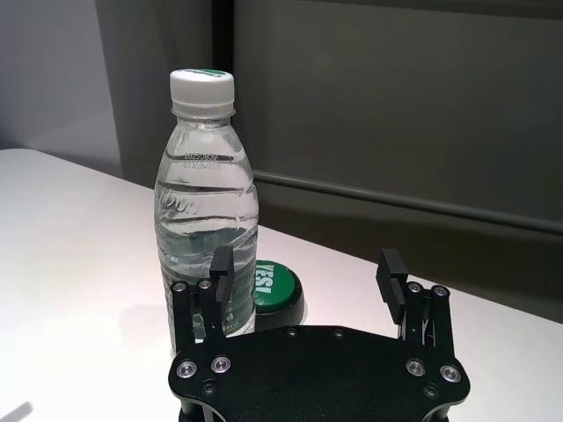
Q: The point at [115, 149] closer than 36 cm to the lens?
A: no
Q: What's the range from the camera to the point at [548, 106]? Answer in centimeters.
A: 68.7
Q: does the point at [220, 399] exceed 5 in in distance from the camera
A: no
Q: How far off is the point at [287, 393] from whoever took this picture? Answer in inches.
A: 3.8
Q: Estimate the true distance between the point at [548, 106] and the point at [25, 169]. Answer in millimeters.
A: 983
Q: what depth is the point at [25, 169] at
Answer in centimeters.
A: 58.1
